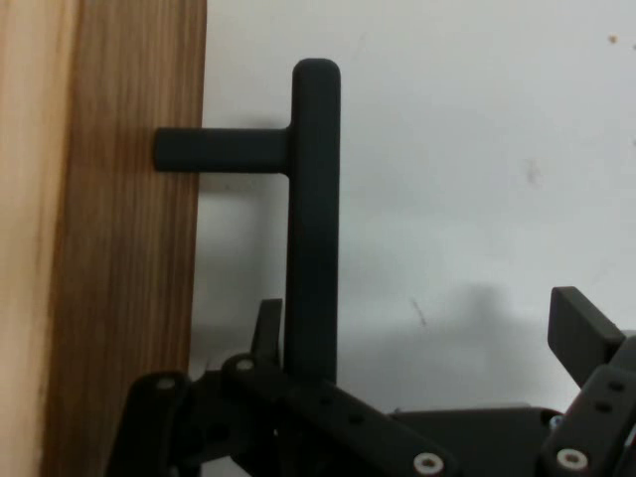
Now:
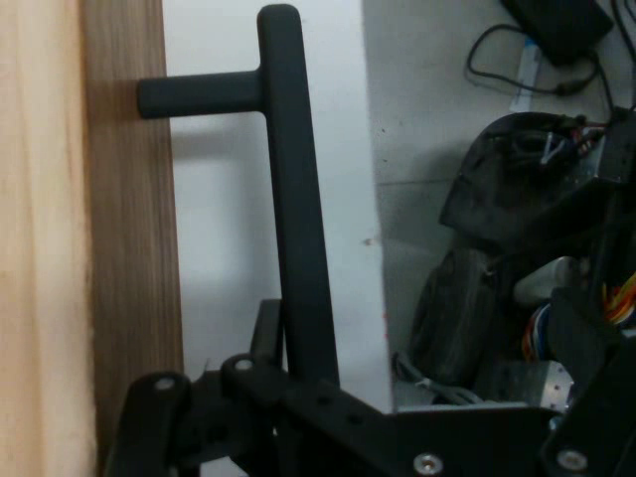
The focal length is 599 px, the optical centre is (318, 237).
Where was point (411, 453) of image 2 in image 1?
on the gripper
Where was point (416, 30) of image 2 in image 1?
out of view
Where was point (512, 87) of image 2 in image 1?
out of view
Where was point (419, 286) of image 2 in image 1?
out of view
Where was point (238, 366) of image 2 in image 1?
on the gripper
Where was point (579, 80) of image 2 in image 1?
out of view
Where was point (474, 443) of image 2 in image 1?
on the gripper
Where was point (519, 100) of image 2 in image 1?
out of view
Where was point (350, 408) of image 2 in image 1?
on the gripper
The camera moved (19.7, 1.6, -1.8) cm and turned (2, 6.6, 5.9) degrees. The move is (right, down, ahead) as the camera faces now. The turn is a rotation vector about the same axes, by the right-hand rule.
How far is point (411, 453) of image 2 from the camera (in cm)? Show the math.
Same point in image 1: it moves with the camera, so can't triangulate
Estimated depth ≈ 9.6 cm
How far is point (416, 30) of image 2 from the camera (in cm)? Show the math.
Same point in image 1: out of view, so can't triangulate
Estimated depth ≈ 89.0 cm
